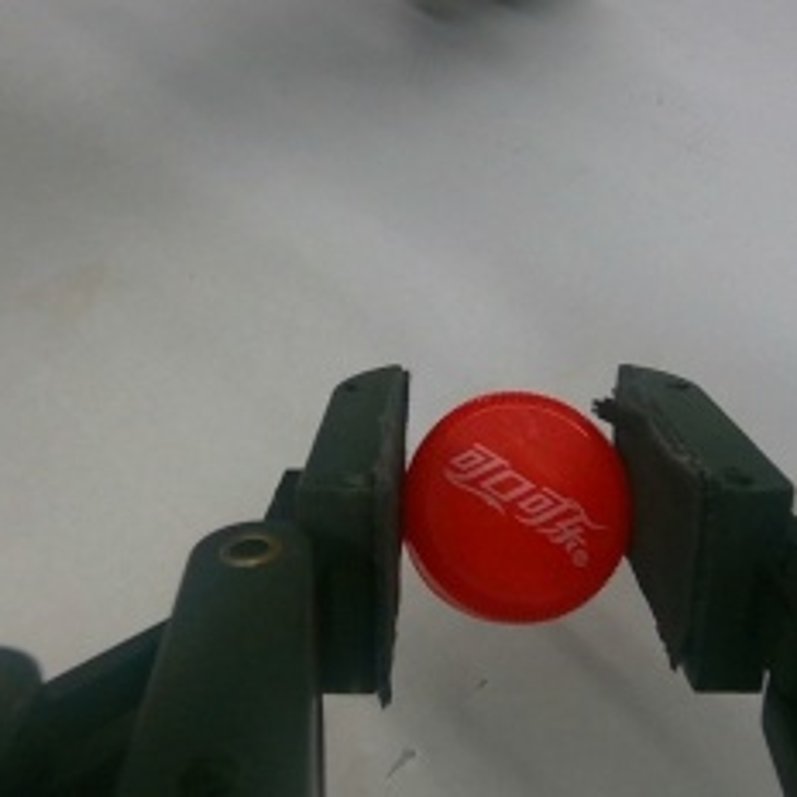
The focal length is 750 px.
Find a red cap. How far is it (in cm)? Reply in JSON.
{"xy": [517, 503], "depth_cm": 8.2}
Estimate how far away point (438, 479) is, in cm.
8.4
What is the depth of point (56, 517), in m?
0.15
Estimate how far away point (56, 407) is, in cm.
16.8
